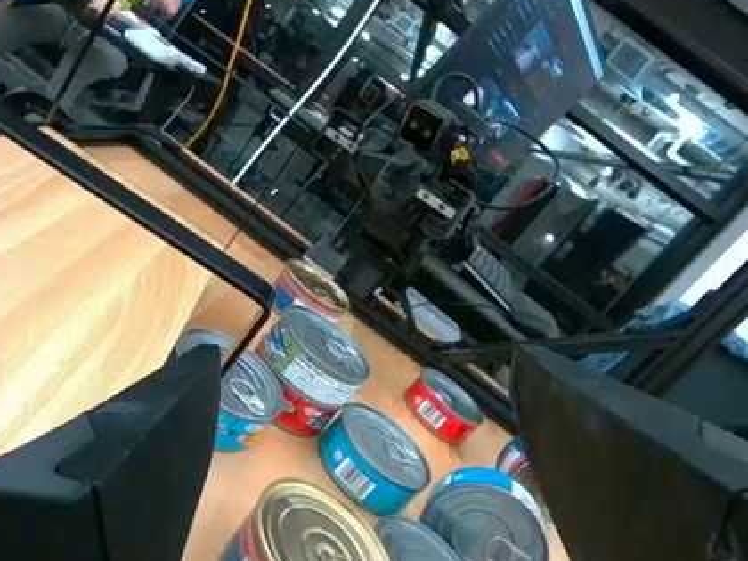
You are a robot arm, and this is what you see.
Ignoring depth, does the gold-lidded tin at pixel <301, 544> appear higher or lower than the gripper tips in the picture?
lower
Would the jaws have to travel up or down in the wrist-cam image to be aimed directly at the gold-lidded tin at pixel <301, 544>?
down
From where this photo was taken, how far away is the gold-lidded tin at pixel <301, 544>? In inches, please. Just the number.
11.4
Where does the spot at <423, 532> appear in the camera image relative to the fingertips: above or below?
below
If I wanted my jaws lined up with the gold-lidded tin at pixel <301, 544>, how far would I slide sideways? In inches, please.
0.3 left
